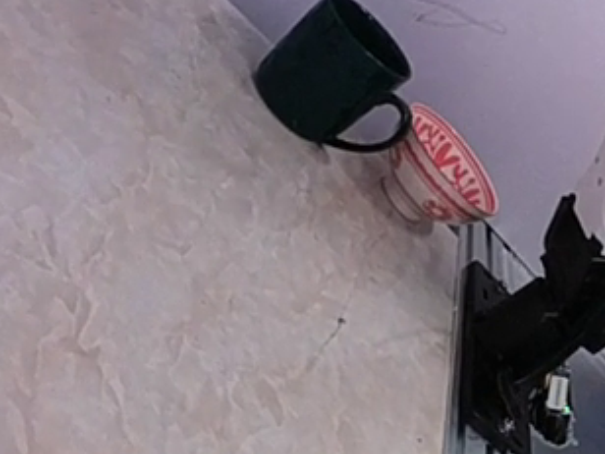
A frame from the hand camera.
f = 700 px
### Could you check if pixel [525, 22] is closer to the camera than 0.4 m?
Nope.

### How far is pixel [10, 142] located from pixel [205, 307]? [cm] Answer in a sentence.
The Euclidean distance from pixel [10, 142] to pixel [205, 307] measures 12.1 cm.

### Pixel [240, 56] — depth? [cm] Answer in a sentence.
The estimated depth of pixel [240, 56] from the camera is 53.1 cm.

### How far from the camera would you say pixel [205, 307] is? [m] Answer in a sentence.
Looking through the camera, pixel [205, 307] is about 0.331 m away.

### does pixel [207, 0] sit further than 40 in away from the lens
Nope.

